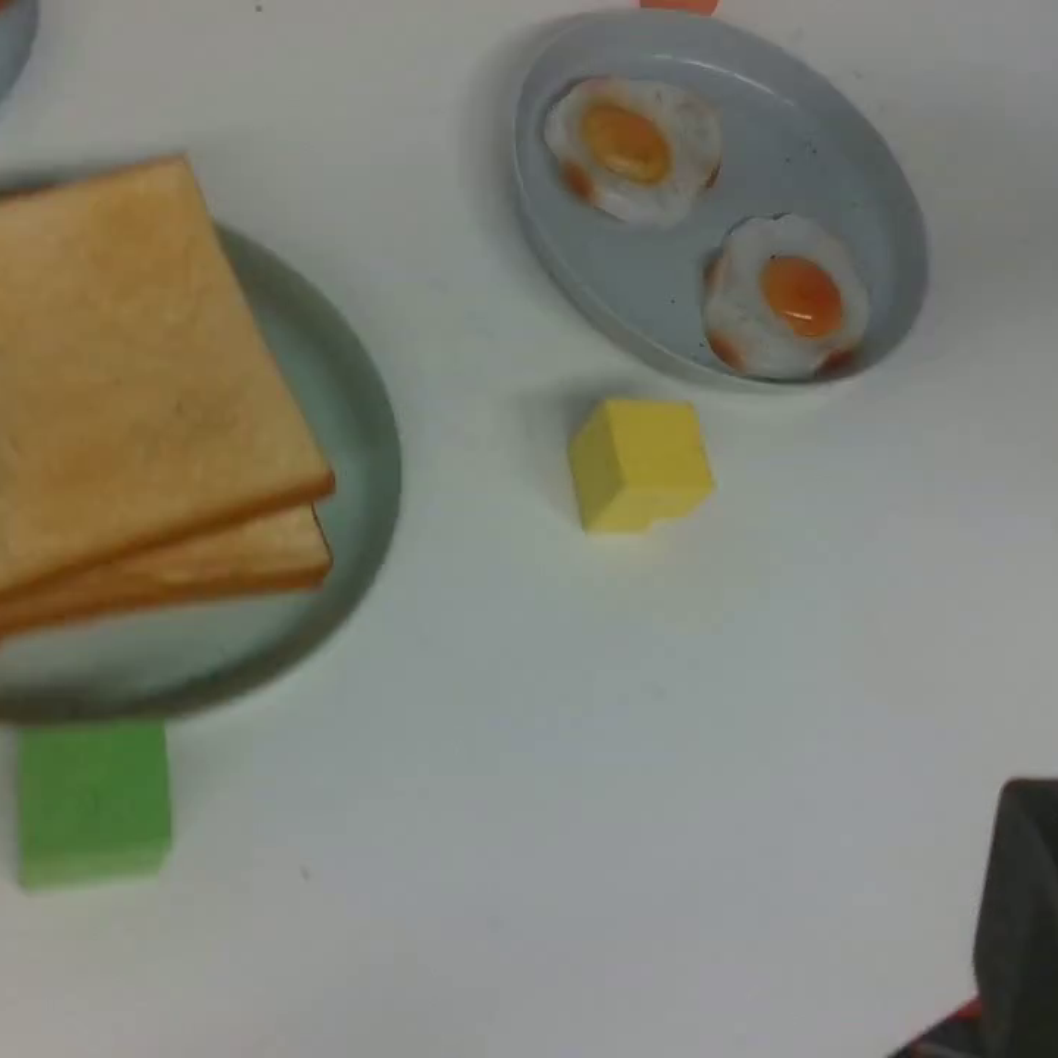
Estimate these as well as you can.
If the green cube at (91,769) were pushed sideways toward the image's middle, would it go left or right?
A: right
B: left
A
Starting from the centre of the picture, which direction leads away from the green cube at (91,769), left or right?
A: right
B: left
A
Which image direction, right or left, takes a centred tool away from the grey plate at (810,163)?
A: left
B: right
A
